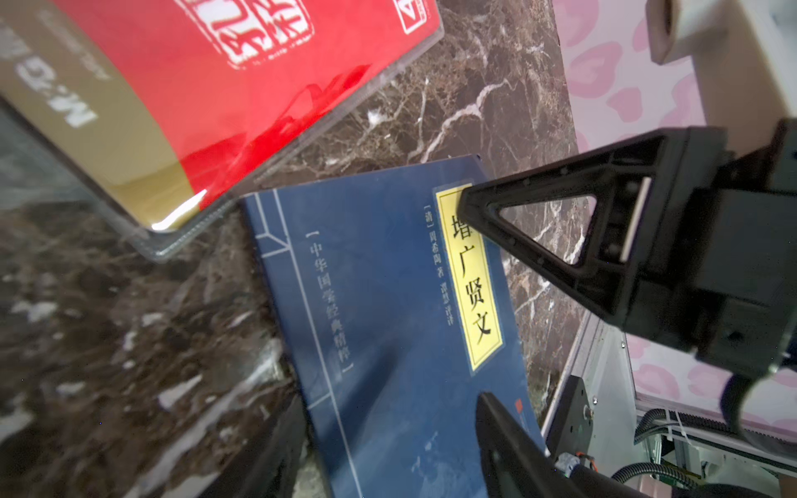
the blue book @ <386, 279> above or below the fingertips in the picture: above
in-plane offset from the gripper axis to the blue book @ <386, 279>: right 0mm, up 27mm
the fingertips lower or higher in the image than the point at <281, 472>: higher
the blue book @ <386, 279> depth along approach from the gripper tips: 35mm
